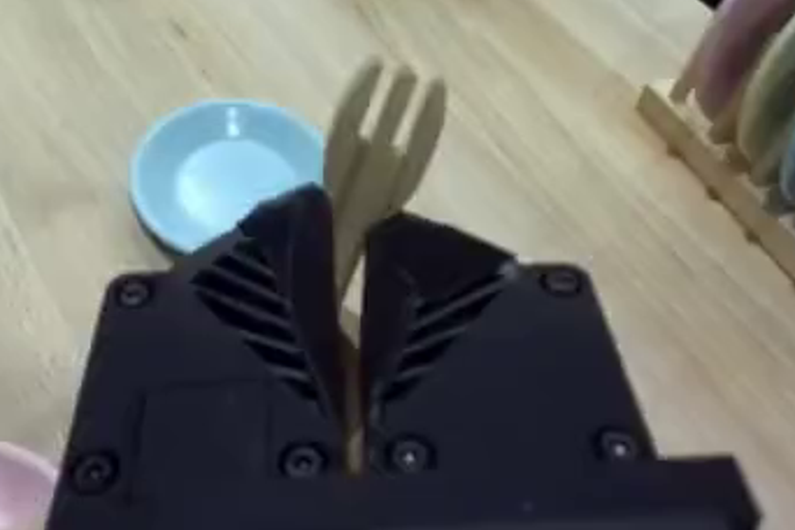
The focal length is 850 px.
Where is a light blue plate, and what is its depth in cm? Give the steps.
Pixel: (231, 152)
Endpoints: (136, 207), (297, 119)
Apparent span = √((297 − 136)² + (207 − 119)²) = 183 px
True span ≈ 7.4 cm
Distance from the camera = focal length × true span / apparent span = 850 × 7.4 / 183 = 34.4 cm
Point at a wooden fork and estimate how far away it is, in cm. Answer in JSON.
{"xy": [370, 168], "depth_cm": 19.9}
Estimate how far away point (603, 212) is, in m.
0.350
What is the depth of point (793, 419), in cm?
29.9
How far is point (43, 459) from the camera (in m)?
0.245
